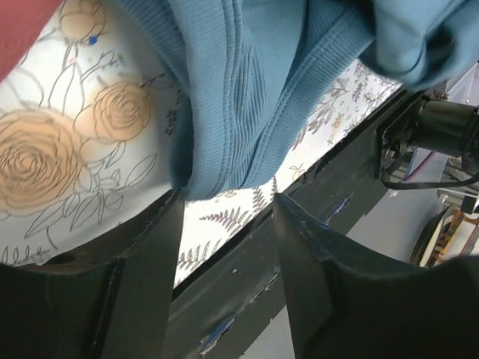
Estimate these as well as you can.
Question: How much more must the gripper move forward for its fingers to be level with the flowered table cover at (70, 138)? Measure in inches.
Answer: 0.3 inches

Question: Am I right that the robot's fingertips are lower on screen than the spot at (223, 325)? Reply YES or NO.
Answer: NO

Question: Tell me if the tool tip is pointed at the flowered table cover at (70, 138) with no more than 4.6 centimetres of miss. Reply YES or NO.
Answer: NO

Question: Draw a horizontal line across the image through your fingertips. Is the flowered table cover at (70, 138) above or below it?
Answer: above

